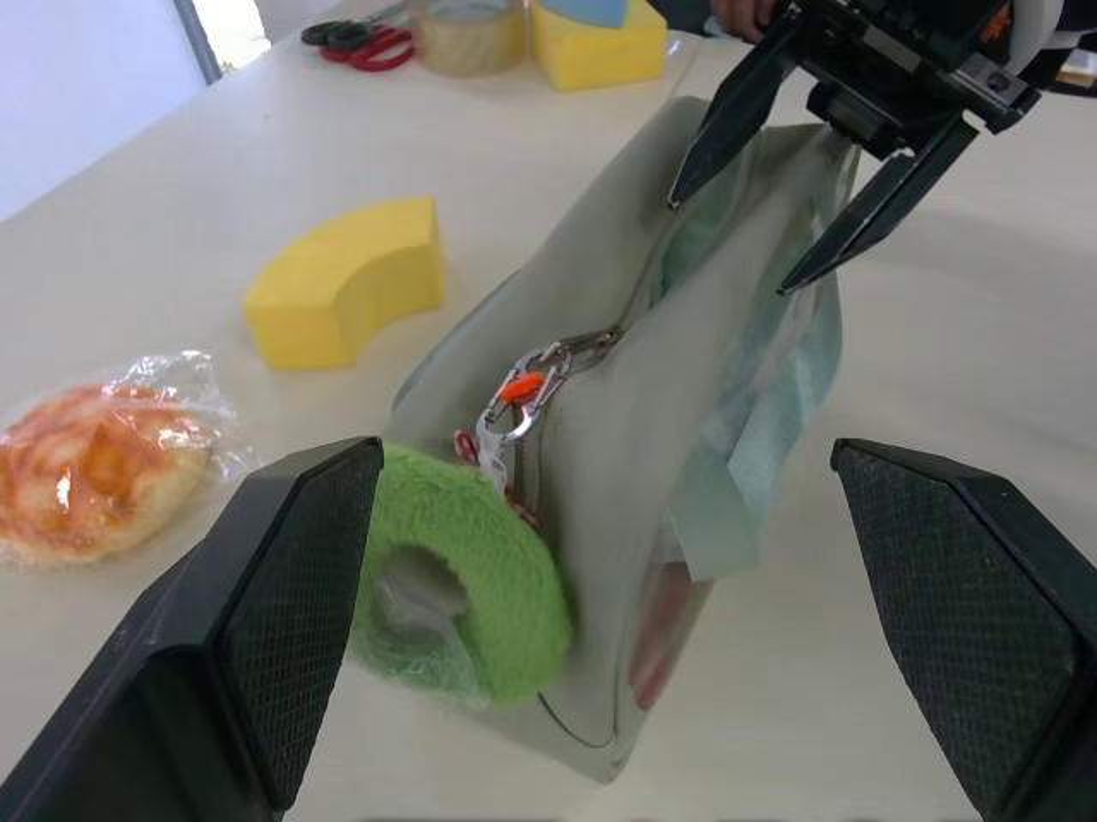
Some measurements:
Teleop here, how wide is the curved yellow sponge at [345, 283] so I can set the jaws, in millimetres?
67 mm, roughly.
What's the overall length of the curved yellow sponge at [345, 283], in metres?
close to 0.117 m
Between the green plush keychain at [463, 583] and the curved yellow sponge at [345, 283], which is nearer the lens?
The green plush keychain, by the look of it.
